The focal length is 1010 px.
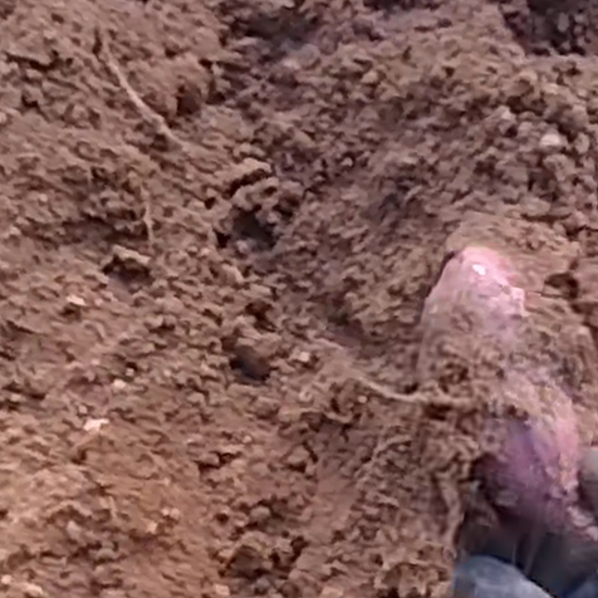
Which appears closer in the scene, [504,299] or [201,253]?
[504,299]

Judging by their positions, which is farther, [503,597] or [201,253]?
[201,253]

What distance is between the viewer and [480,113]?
791 millimetres

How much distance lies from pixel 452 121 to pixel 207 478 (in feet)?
1.150

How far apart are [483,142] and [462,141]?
24 mm

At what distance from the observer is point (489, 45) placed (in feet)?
2.764

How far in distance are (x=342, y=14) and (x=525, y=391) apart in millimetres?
673

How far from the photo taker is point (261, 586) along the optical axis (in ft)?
2.499

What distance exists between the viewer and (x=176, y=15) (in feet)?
3.373

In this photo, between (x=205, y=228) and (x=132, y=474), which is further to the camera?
(x=205, y=228)

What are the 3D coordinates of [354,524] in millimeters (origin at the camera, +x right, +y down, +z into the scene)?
(41, 164, 725)

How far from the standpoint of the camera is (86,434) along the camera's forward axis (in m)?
0.806

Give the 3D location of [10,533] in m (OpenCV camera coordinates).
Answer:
(-0.210, 0.171, 0.733)

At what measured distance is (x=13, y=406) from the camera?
2.673ft

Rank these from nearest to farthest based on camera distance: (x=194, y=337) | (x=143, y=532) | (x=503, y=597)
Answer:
(x=503, y=597)
(x=143, y=532)
(x=194, y=337)

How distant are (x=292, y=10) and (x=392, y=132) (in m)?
0.210

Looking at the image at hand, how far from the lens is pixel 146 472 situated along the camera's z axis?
0.784m

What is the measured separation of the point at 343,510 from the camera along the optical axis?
0.745m

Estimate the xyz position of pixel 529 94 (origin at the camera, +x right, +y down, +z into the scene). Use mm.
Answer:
(176, -155, 766)

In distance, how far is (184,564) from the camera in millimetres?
760

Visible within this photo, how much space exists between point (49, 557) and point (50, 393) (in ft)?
0.500

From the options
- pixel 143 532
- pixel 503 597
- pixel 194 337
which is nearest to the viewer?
pixel 503 597
